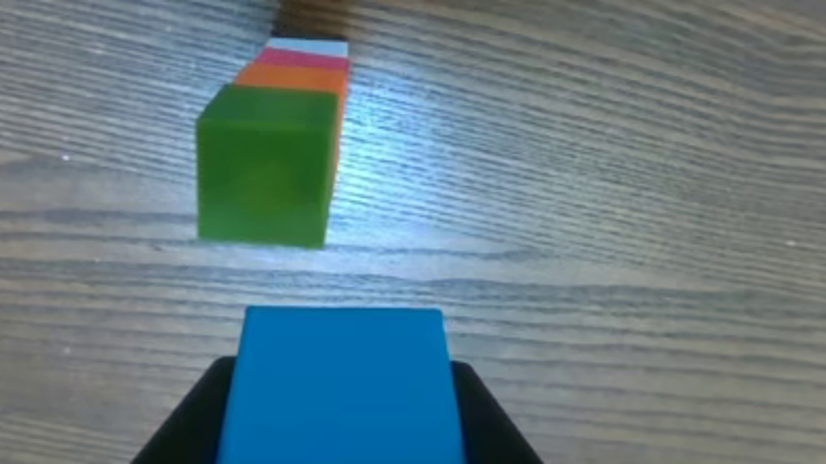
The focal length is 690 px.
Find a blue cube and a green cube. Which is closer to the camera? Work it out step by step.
Blue cube: pixel (340, 429), depth ≈ 7.4 cm
Green cube: pixel (266, 167), depth ≈ 13.3 cm
Depths: 7.4 < 13.3
Answer: blue cube
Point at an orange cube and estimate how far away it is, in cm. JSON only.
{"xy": [296, 72], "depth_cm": 16.7}
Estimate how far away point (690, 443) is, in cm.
27.9
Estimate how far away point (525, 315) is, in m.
0.26
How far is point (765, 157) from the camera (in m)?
0.23
